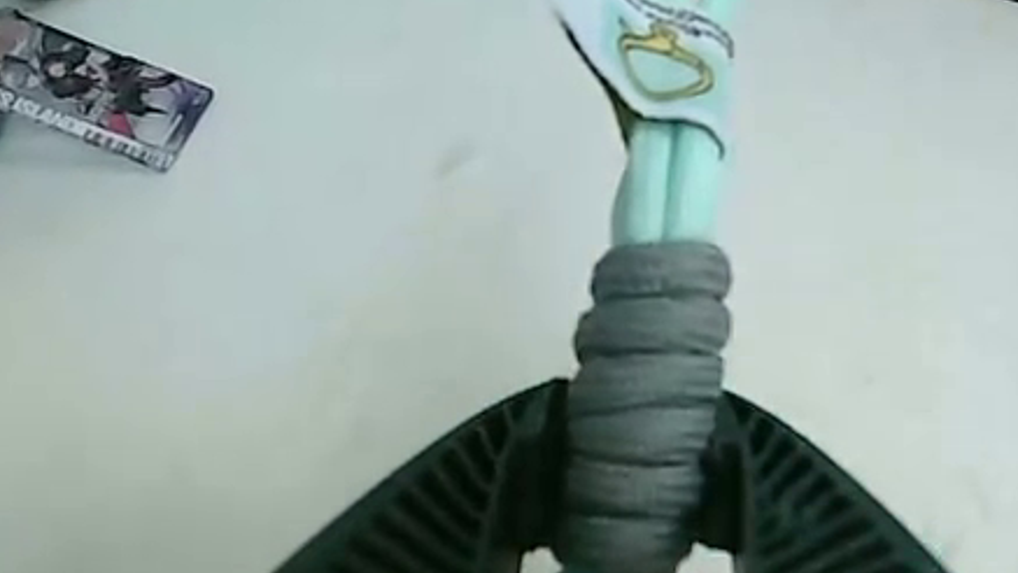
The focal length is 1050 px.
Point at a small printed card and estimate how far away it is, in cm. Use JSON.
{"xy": [87, 87], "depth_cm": 45.0}
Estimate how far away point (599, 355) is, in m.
0.13
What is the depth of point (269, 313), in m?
0.41
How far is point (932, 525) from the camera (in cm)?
34.1
